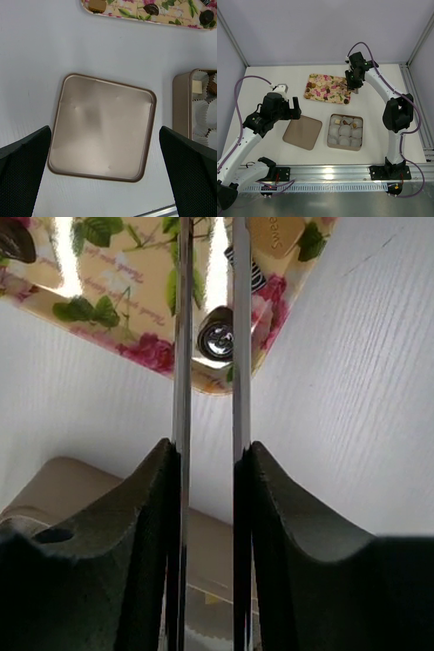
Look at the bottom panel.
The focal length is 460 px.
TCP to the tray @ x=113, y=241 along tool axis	13.6 cm
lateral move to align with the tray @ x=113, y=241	5.5 cm left
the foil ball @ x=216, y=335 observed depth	24.5 cm
